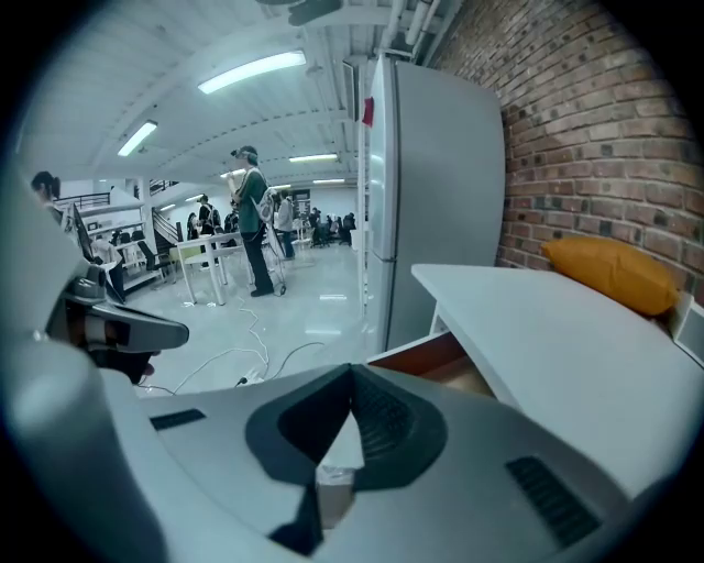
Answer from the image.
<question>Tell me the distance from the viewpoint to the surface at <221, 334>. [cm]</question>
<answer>114.6cm</answer>
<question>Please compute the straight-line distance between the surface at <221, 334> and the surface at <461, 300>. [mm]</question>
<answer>1650mm</answer>
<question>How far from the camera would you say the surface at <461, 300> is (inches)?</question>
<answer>6.8in</answer>
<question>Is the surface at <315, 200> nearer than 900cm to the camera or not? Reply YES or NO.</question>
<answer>YES</answer>
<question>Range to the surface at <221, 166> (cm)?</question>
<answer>308.2cm</answer>
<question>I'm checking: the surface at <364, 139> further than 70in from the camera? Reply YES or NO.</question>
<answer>NO</answer>
